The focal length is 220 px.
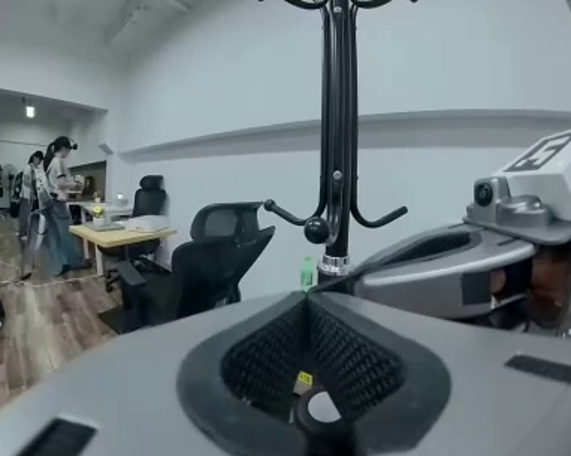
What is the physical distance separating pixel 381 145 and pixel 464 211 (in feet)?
1.833

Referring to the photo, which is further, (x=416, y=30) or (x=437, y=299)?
(x=416, y=30)

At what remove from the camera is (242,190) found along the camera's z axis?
1698mm

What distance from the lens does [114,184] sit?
10.005 ft

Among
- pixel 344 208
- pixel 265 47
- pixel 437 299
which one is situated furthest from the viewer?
pixel 265 47

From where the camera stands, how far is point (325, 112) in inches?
10.99

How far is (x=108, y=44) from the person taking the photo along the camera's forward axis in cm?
216.7

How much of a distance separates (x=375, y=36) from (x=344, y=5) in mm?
1084

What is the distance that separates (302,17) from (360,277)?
172.6cm

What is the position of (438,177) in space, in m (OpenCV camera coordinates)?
(0.785, -0.236, 0.989)

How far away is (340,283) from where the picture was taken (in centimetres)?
13.2

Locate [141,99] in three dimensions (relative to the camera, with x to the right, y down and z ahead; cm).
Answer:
(-187.9, -155.0, 230.9)

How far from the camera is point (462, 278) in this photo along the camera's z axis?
0.097 meters

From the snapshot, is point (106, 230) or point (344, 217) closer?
point (344, 217)

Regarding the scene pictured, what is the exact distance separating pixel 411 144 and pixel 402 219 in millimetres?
406

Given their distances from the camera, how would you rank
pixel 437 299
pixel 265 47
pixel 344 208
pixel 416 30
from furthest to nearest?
pixel 265 47 > pixel 416 30 > pixel 344 208 > pixel 437 299

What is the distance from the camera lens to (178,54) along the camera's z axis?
182.4 cm

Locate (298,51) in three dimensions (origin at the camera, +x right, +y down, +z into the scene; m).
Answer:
(0.070, -1.124, 1.167)

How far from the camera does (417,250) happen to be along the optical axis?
5.47 inches

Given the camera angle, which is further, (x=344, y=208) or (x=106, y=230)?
(x=106, y=230)

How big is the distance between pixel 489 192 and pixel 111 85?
164.64 inches

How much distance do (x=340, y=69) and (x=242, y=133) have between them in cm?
146.0

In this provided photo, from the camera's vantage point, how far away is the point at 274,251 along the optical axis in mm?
1603
